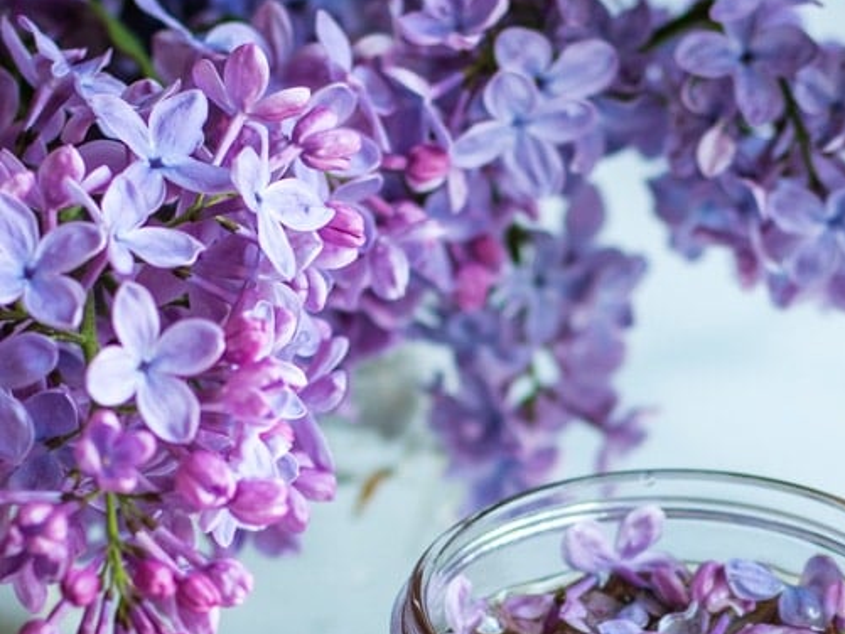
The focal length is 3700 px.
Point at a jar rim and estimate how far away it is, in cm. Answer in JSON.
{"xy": [683, 501], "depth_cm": 60.4}
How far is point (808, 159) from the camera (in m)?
0.625
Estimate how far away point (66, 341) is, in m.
0.527
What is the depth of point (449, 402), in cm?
68.8
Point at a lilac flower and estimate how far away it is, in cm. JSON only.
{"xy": [537, 108], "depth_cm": 61.7}
